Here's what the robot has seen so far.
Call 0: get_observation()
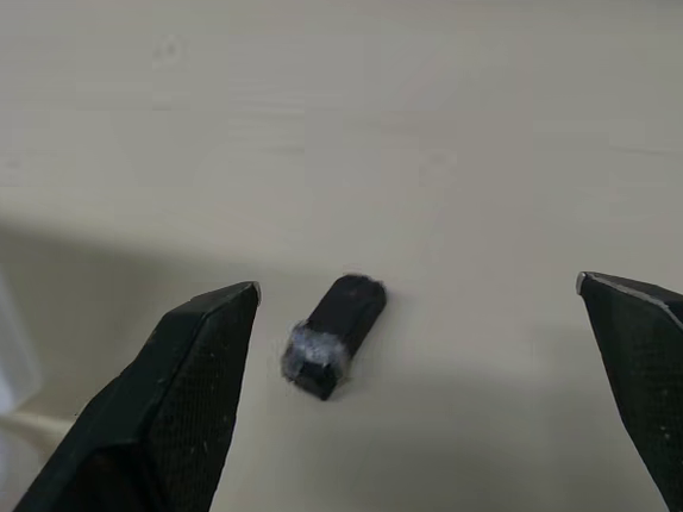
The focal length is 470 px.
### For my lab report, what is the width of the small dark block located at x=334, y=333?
1.9 centimetres

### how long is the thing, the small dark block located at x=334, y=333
4.2 centimetres

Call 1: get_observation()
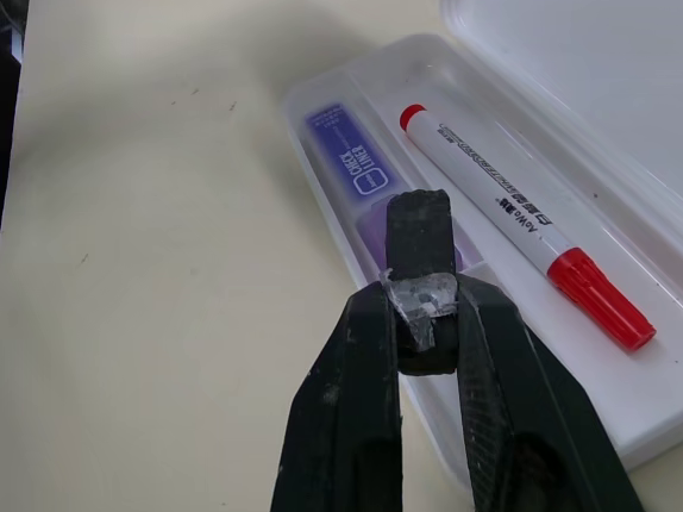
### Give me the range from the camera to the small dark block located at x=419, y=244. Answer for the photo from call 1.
10.0 centimetres

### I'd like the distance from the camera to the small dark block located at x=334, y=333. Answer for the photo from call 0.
14.4 centimetres

